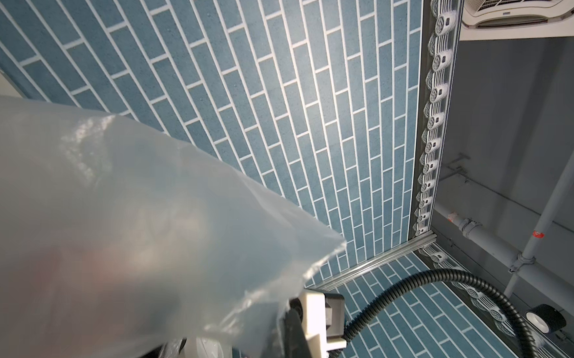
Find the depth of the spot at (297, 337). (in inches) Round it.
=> About 3 inches
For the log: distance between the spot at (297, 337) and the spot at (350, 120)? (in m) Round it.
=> About 0.60 meters
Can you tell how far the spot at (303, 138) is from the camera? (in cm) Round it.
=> About 60 centimeters
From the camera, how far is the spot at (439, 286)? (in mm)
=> About 804 millimeters
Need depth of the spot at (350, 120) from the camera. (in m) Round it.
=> About 0.62 meters
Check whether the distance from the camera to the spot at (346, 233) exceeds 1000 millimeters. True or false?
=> False
